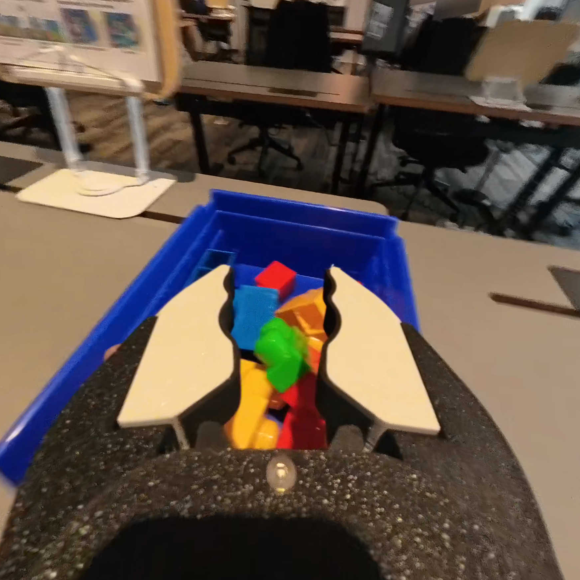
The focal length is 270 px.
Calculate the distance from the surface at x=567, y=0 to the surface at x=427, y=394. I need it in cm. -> Approx. 253.1 cm
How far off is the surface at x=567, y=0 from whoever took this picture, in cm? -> Approx. 145.0 cm
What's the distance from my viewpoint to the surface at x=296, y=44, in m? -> Approx. 2.412 m
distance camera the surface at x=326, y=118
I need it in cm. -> Approx. 140.0 cm
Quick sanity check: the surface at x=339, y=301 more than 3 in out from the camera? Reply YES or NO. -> YES
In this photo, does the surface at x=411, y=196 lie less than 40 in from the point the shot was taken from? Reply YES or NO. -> NO
